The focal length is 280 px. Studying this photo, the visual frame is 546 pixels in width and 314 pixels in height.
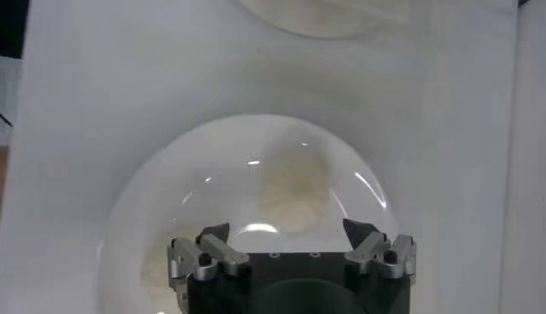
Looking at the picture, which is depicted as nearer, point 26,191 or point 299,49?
point 26,191

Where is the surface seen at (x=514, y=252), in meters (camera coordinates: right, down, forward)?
(0.325, 0.126, 0.382)

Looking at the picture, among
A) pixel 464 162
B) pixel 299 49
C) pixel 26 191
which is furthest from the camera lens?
pixel 464 162

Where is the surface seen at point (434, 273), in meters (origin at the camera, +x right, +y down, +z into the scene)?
(0.204, 0.146, 0.362)

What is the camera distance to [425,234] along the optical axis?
35.9 cm

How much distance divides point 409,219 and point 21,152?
1.383ft

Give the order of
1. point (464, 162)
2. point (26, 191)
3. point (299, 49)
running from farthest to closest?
point (464, 162) > point (299, 49) > point (26, 191)

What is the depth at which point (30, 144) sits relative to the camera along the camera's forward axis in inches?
10.29

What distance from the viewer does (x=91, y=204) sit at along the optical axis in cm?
27.2

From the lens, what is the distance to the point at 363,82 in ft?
1.13

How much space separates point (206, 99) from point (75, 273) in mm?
212

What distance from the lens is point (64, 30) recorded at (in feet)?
0.88

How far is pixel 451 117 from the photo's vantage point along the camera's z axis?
372 mm

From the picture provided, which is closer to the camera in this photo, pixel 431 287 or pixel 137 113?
pixel 137 113

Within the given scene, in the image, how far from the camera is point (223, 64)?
1.000 ft

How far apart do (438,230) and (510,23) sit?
1.021ft

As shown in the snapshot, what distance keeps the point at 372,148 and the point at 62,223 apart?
33.8cm

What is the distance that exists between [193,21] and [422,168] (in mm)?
323

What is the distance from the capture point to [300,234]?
313mm

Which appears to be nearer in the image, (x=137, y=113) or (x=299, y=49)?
(x=137, y=113)

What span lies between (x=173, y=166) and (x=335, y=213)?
181 millimetres

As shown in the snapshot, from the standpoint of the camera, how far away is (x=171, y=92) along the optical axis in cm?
29.1

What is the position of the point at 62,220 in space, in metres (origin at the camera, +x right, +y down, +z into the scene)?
(-0.203, 0.057, 0.266)
